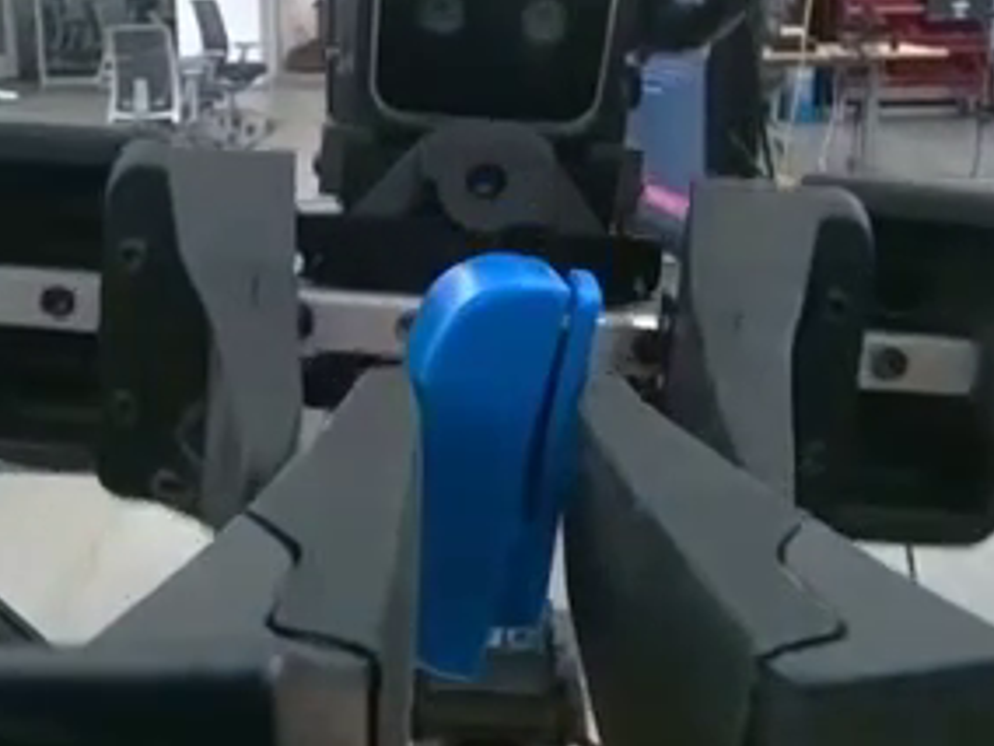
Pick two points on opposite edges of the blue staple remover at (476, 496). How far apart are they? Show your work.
Actual span ≈ 3.9 cm
Edge pixels: (446, 673), (517, 255)
Apparent span = √((517 - 446)² + (673 - 255)²) = 424 px
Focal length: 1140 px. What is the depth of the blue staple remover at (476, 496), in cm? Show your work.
Distance from the camera = focal length · actual span / apparent span = 1140 · 3.9 / 424 = 10.5 cm
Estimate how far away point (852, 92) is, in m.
5.738
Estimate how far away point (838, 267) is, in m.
0.174
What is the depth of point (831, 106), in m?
5.680
